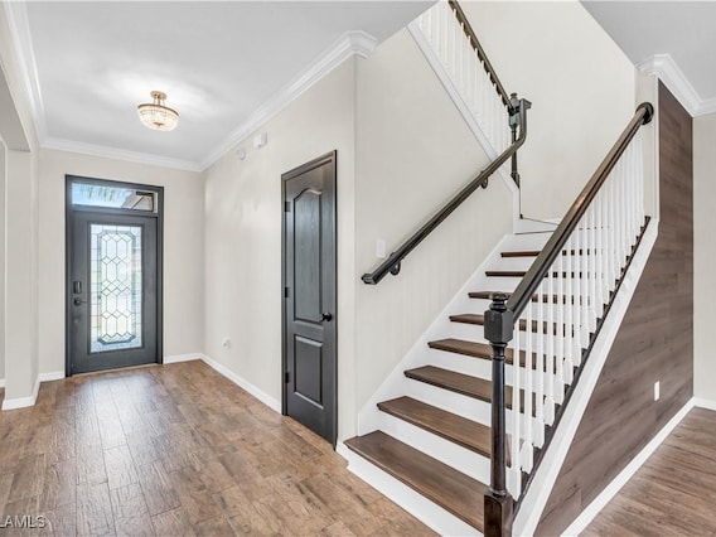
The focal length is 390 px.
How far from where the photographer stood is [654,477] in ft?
7.60

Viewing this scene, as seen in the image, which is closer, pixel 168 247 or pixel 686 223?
pixel 686 223

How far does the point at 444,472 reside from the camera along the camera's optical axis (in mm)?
2048

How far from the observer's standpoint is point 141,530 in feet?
6.18

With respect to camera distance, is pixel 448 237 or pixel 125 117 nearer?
pixel 448 237

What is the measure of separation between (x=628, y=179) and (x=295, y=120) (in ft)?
8.15

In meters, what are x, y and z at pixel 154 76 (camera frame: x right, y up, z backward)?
(-1.58, 1.49, -3.04)

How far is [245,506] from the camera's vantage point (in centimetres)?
206

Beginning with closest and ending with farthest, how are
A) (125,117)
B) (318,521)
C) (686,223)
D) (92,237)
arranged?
(318,521) → (686,223) → (125,117) → (92,237)

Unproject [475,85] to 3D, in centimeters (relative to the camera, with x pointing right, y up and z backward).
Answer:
(106, 164, -347)

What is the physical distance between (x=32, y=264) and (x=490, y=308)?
422cm

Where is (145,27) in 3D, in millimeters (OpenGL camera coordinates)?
(-1326, 1508, -2443)

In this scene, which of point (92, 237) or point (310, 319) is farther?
point (92, 237)

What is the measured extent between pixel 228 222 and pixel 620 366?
394 cm

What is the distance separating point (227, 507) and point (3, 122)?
3131mm

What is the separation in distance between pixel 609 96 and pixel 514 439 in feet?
13.5

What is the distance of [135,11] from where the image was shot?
2302 mm

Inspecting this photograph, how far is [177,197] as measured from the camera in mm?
5232

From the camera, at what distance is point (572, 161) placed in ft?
14.2

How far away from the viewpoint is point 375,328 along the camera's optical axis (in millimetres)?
2632

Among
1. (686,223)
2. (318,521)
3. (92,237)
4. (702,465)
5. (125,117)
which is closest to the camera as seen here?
(318,521)

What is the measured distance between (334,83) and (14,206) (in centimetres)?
308

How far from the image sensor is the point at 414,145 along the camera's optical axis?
2.88 metres
